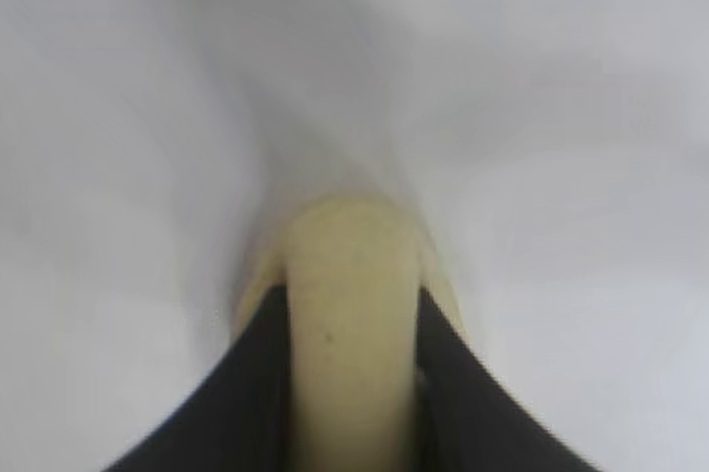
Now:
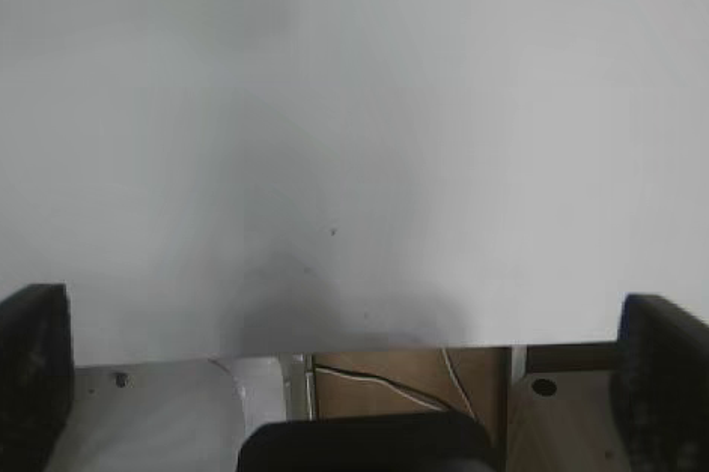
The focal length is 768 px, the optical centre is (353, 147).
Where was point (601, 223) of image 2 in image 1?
out of view
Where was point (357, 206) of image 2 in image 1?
out of view
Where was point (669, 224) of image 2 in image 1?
out of view
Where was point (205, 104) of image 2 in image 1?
out of view
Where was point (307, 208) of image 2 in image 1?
out of view
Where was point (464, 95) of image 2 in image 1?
out of view
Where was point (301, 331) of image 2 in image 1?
out of view
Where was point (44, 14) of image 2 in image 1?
out of view
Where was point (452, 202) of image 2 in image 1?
out of view
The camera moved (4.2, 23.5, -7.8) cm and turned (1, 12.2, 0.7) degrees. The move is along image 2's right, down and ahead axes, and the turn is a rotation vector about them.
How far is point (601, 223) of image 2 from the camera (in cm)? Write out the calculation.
Match in image 1: out of view, so can't triangulate
Depth by eye ≈ 32.5 cm
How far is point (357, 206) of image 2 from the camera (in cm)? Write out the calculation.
Match in image 1: out of view, so can't triangulate
Depth by eye ≈ 31.6 cm
